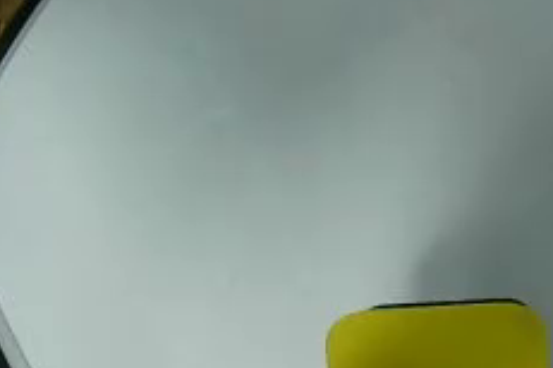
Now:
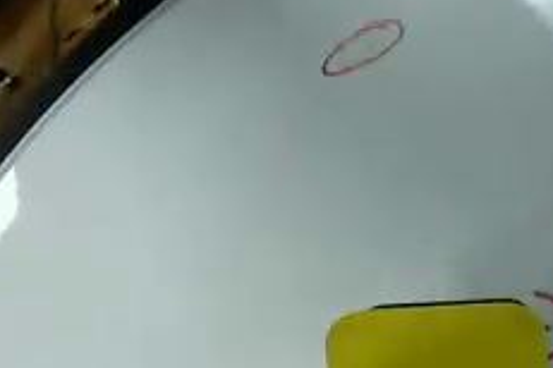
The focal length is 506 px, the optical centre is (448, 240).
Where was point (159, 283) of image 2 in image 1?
[206, 3]
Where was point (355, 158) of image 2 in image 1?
out of view
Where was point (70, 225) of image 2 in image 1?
[95, 36]
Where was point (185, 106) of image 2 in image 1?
out of view
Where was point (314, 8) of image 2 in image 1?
out of view
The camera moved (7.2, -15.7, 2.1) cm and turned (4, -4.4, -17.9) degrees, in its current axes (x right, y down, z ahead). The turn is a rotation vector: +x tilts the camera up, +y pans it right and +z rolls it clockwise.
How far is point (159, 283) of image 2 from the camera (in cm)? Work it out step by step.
In image 1: (206, 3)
Lens distortion: too large to triangulate
Estimated depth: about 21.3 cm
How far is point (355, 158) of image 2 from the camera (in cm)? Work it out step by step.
In image 1: out of view, so can't triangulate
Estimated depth: about 21.4 cm
